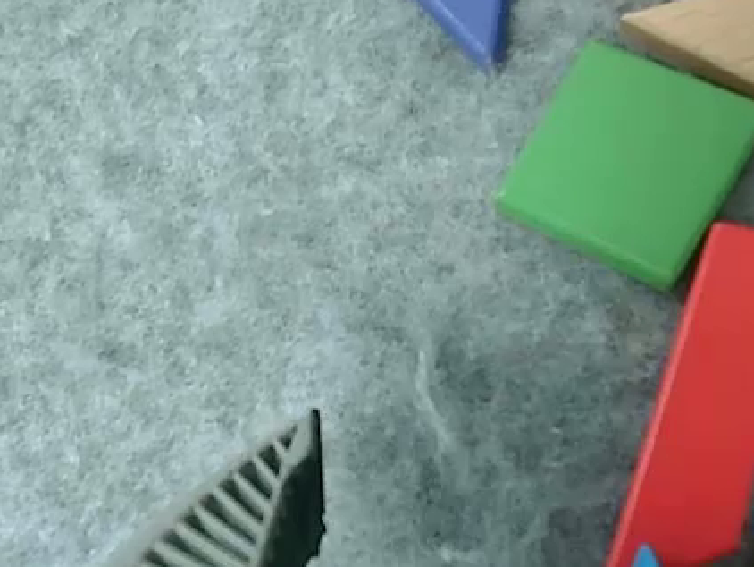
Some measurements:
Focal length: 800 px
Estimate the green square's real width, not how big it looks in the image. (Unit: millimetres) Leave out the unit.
34

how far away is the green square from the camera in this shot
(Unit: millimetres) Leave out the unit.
141

